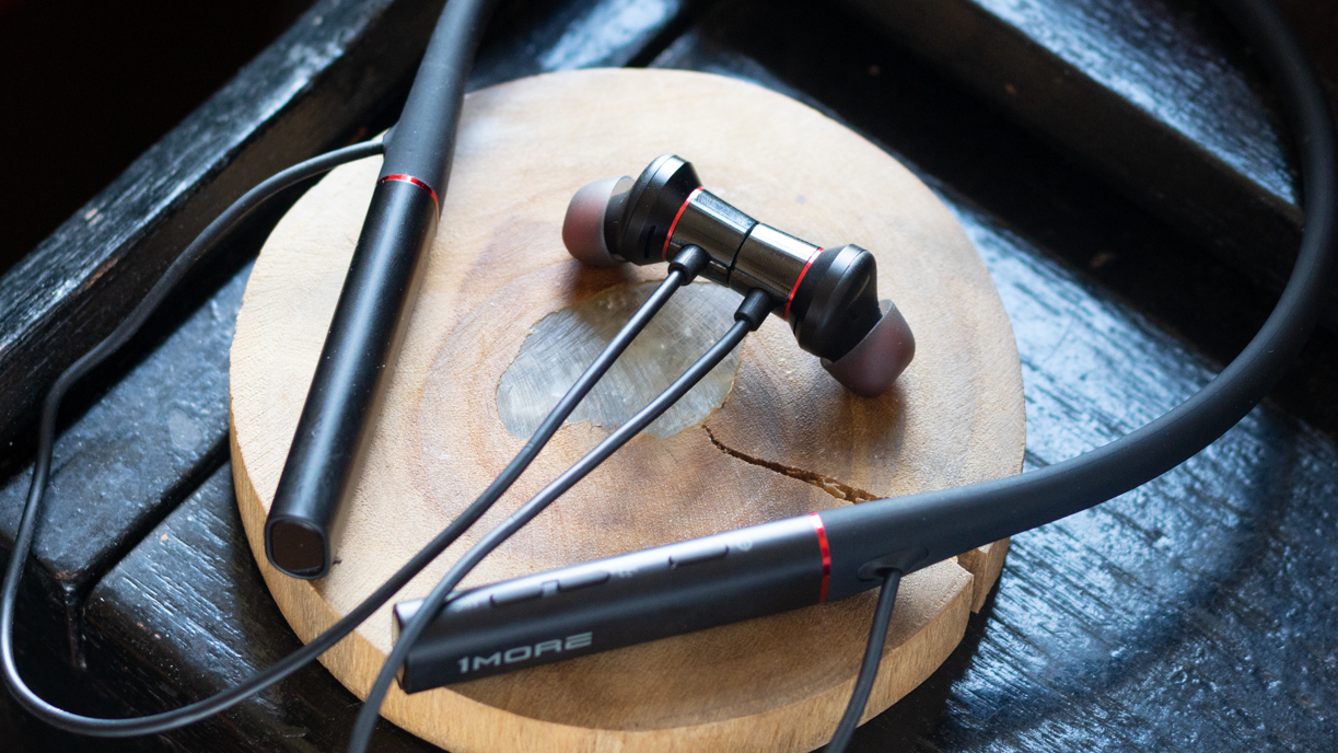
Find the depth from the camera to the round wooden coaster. 33.3 centimeters
